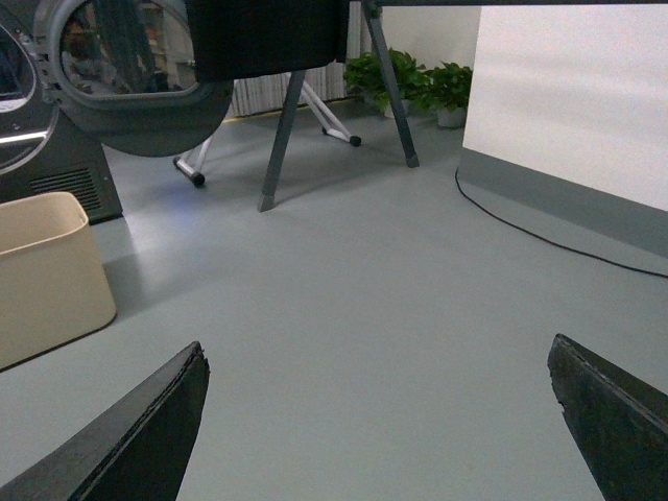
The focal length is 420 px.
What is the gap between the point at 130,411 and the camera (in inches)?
2.97

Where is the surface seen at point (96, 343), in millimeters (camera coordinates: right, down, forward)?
(-509, 189, 883)

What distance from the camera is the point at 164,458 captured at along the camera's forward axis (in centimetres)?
8.0

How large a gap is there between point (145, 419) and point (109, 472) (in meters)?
0.011

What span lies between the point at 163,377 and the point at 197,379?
0.011 m

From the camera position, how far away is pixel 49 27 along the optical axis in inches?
41.52

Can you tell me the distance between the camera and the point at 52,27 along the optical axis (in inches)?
41.49

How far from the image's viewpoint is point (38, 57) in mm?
1089

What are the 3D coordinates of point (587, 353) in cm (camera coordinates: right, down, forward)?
(5.4, 2.1, 8.9)

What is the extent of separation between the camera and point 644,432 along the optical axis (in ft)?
0.238

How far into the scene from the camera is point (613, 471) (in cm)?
8.0

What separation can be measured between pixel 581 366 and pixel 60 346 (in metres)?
1.034

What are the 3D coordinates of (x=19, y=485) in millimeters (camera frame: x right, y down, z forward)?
(-46, 34, 60)

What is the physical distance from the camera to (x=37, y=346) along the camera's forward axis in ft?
2.794

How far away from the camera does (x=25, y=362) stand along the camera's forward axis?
84.7 cm
